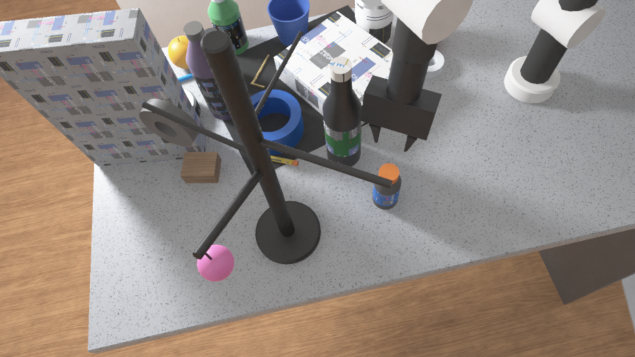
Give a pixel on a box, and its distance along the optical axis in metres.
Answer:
[96,81], 0.601 metres

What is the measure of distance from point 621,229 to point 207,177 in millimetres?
682

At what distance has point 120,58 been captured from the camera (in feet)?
1.852

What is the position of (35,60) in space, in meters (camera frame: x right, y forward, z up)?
(-0.365, 0.559, 0.152)

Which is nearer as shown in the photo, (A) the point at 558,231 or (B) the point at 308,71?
(A) the point at 558,231

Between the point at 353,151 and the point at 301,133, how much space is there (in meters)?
0.119

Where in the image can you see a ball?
(217, 263)

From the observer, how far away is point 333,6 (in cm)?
132.9

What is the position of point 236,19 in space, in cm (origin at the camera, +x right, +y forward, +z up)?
(-15.7, 83.6, 30.7)

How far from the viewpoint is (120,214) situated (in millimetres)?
756

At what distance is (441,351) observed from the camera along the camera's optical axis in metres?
1.464

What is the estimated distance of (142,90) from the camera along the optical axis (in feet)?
2.042

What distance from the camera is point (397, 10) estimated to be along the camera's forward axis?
18.68 inches

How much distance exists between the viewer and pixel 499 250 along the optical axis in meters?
0.678

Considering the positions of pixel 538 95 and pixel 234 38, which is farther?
pixel 234 38

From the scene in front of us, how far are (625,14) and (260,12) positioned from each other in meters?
0.910

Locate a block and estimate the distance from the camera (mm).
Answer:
(200, 167), 755 mm

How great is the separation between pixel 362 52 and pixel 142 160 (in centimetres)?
45.1

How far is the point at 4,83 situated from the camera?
2176mm

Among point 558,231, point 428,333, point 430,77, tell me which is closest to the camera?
point 558,231
